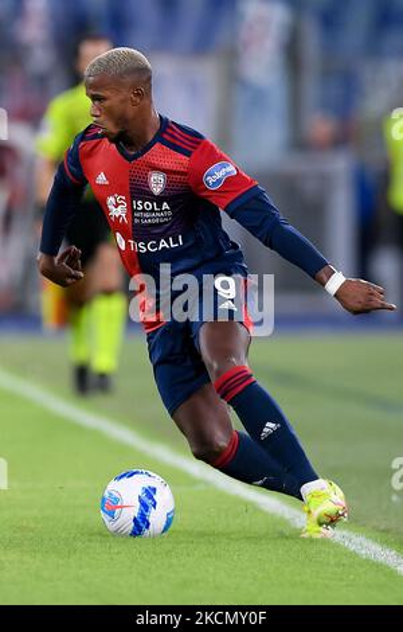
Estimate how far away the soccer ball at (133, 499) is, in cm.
1267.2
